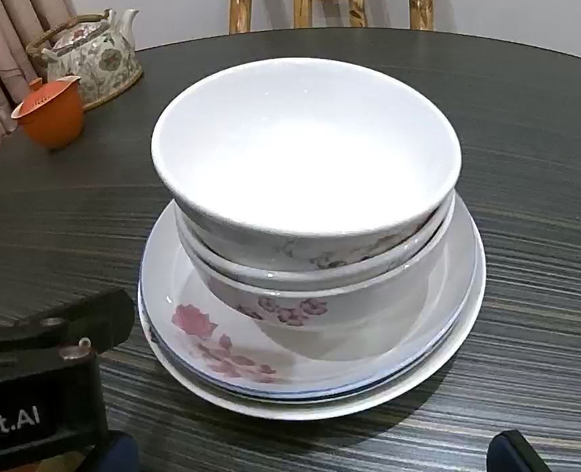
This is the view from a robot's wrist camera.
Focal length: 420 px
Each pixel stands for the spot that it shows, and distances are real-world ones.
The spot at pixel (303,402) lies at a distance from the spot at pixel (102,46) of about 0.558 m.
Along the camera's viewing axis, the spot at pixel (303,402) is 0.162 m out.
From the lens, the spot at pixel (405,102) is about 0.181 m away.
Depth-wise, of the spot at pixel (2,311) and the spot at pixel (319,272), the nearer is the spot at pixel (319,272).
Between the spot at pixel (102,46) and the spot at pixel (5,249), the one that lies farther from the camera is the spot at pixel (102,46).
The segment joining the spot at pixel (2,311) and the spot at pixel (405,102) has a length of 0.344 m.
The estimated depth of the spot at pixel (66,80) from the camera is 0.454 m.
